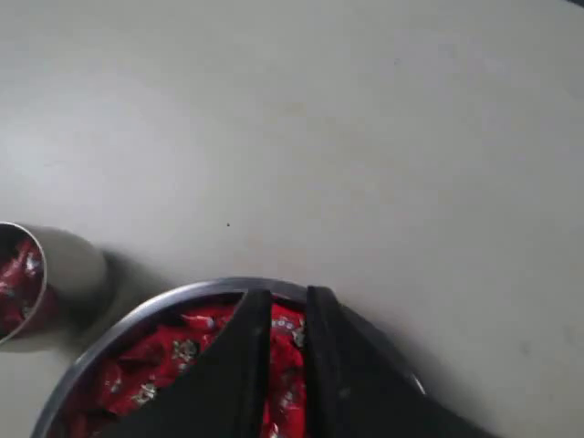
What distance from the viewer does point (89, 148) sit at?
33.5 cm

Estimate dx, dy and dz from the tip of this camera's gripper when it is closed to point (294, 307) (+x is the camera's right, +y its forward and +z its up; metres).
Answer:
(0.003, 0.136, -0.029)

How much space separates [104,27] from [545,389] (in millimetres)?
395

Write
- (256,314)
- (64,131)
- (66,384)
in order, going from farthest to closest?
1. (64,131)
2. (66,384)
3. (256,314)

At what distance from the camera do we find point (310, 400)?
10.5 cm

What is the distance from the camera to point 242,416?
63 mm

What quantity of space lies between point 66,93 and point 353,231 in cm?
24.4

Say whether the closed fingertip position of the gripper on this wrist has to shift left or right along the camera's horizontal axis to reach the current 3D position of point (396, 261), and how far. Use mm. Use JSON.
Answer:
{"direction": "right", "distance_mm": 68}

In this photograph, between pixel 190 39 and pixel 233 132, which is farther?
pixel 190 39

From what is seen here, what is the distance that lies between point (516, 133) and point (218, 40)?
0.223 metres

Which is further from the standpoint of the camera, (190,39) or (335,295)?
(190,39)

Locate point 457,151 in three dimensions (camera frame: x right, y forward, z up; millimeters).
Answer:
(110, 299, 32)

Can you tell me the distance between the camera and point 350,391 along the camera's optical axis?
0.071m

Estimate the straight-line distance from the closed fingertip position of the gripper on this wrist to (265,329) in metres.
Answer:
0.026

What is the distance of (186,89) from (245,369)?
291 mm

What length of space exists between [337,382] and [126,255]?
26.5 centimetres

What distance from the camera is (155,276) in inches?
11.95

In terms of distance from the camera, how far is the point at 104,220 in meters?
0.319

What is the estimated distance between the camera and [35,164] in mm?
337

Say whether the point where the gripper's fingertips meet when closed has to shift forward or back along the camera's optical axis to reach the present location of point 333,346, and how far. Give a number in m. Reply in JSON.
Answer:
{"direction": "back", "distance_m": 0.033}

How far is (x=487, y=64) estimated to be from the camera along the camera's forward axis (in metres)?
0.313

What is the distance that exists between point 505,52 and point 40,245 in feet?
1.034

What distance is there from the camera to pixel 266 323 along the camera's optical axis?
0.099 metres

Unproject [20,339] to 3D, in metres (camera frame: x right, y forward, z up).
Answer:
(-0.138, 0.232, -0.071)

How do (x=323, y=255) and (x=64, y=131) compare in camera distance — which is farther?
(x=64, y=131)

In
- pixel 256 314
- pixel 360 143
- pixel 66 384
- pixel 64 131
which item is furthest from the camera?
pixel 64 131

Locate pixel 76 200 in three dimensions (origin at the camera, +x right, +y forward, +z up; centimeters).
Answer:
(-15.4, 32.5, 0.0)
